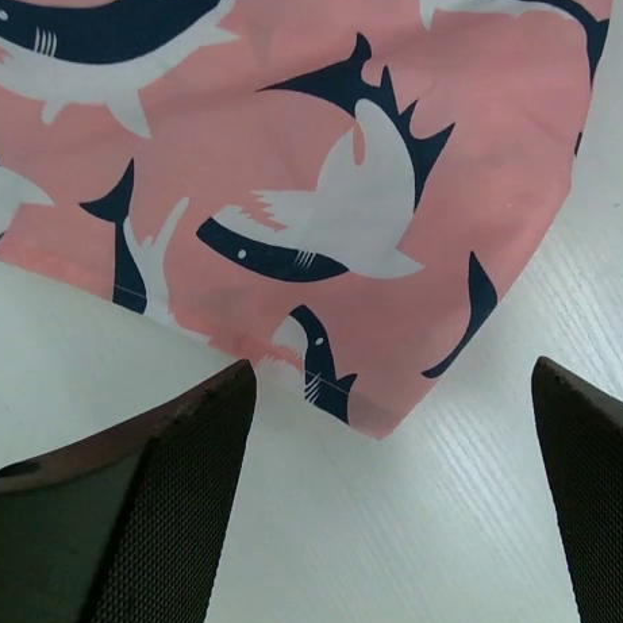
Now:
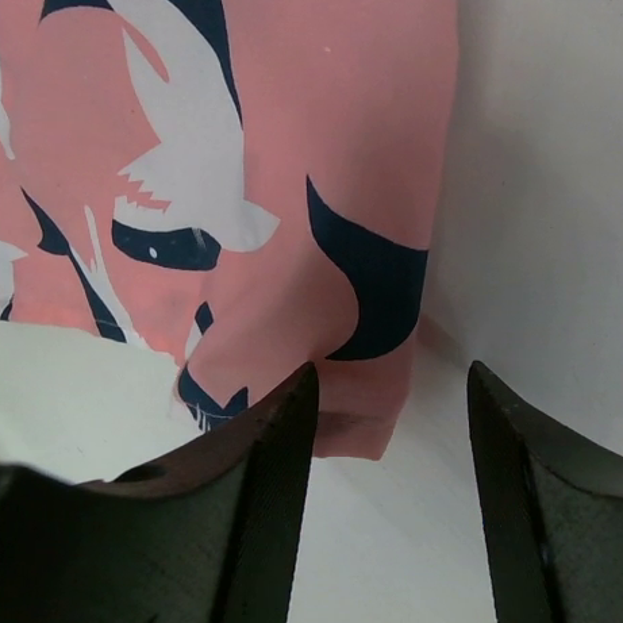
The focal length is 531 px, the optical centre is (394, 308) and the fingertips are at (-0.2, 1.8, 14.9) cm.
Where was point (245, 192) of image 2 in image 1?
[397, 244]
